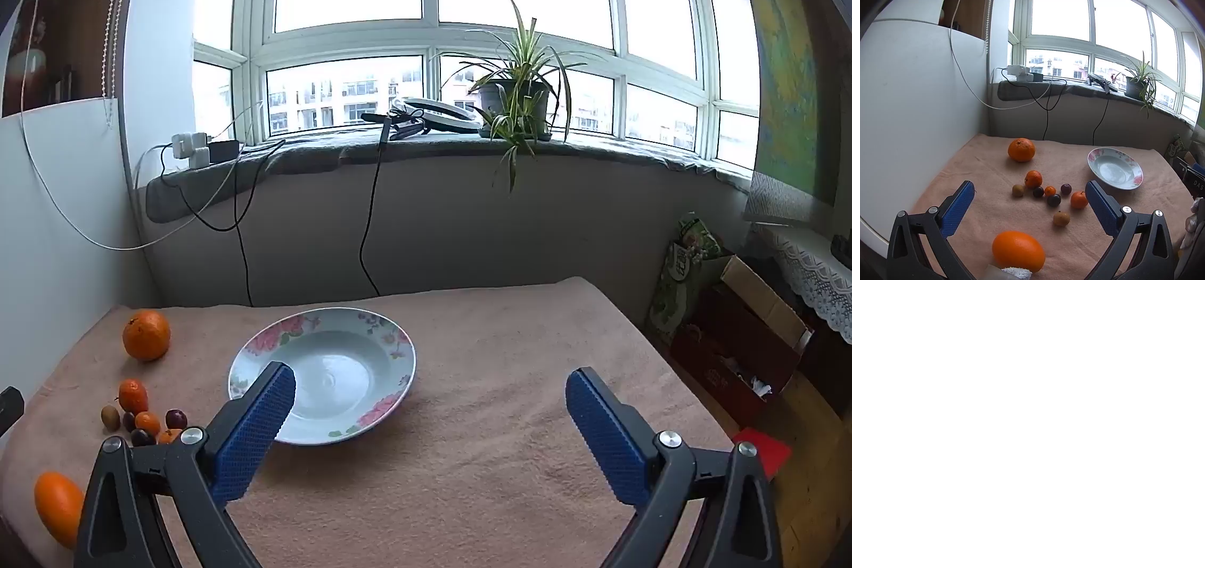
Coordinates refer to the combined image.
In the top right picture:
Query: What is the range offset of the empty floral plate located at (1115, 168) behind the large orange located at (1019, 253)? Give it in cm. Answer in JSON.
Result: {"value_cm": 21.5}
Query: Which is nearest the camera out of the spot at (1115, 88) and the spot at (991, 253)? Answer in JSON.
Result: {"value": "spot at (991, 253)"}
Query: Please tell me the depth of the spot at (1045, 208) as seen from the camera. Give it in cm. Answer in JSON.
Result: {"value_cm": 23.3}
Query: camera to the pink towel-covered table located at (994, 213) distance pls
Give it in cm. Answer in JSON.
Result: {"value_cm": 21.7}
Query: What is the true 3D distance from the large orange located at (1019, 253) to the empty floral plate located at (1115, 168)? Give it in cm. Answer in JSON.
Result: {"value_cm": 34.5}
